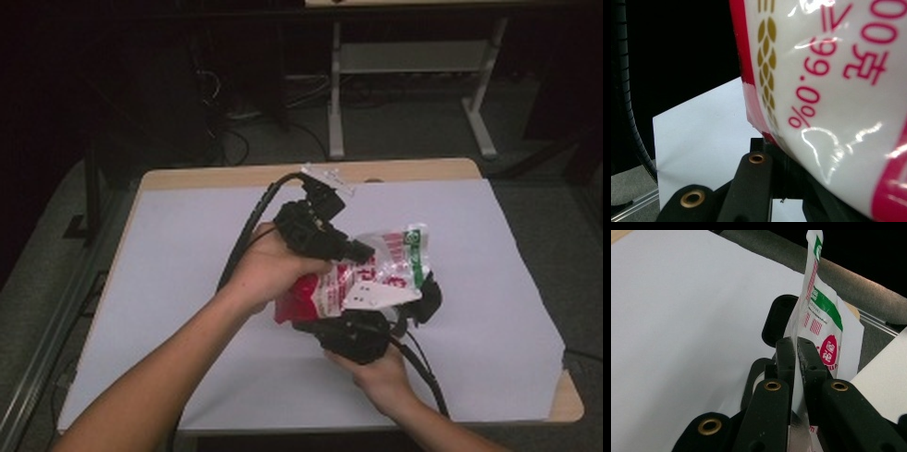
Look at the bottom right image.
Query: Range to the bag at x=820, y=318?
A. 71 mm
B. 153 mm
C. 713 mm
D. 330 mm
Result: B
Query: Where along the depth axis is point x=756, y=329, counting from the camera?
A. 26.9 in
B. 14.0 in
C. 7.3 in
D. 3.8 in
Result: B
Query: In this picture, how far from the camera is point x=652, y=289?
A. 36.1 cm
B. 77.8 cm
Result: A
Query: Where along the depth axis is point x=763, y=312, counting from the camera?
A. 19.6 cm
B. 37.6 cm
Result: B
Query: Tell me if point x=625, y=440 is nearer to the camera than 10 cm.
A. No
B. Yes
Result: A
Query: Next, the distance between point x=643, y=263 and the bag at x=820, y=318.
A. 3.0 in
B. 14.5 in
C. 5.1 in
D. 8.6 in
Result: B
